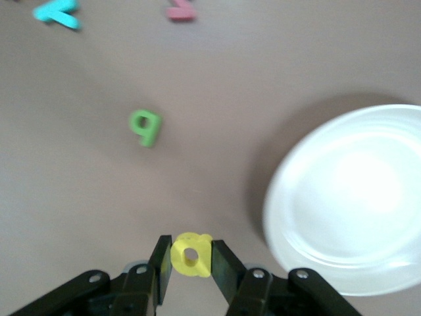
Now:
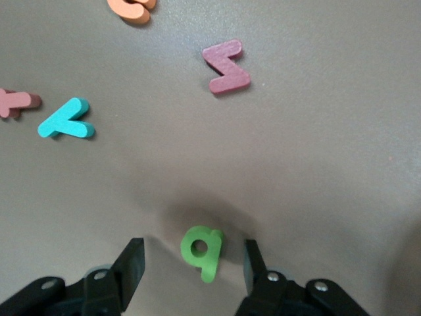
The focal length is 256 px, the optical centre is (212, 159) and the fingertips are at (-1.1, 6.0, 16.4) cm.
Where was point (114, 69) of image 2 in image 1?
out of view
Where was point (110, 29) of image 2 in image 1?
out of view
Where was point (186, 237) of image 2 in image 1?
[135, 113]
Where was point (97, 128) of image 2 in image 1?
[83, 24]
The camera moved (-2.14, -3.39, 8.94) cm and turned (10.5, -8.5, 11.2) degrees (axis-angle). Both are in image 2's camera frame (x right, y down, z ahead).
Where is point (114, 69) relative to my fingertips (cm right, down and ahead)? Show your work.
Match in image 1: out of view, so can't triangulate
Estimated depth ≈ 15.1 cm
Right of the camera = (x - centre x) * depth / focal length = (114 - 212) * 15.1 / 256 = -5.8 cm
Down from the camera = (y - centre y) * depth / focal length = (69 - 159) * 15.1 / 256 = -5.3 cm
From the fingertips = (right, down, depth) - fingertips = (-5.8, -5.3, 15.1) - (-1.1, 6.0, 16.4) = (-4.7, -11.3, -1.3) cm
Between the fingers? no
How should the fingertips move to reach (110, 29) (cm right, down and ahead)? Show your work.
Match in image 1: out of view, so can't triangulate
Estimated depth ≈ 14.8 cm
Right of the camera = (x - centre x) * depth / focal length = (110 - 212) * 14.8 / 256 = -5.9 cm
Down from the camera = (y - centre y) * depth / focal length = (29 - 159) * 14.8 / 256 = -7.5 cm
From the fingertips = (right, down, depth) - fingertips = (-5.9, -7.5, 14.8) - (-1.1, 6.0, 16.4) = (-4.8, -13.5, -1.6) cm
Between the fingers? no
